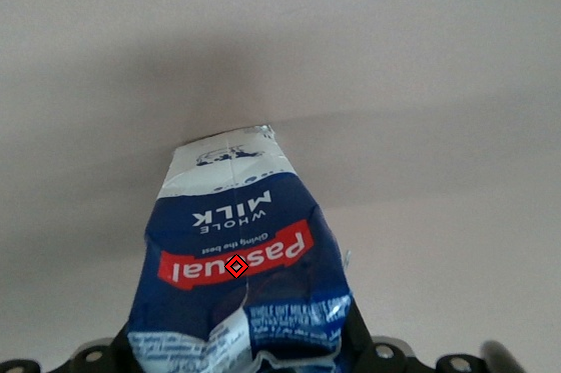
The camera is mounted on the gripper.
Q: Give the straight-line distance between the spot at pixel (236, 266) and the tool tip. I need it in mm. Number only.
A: 47
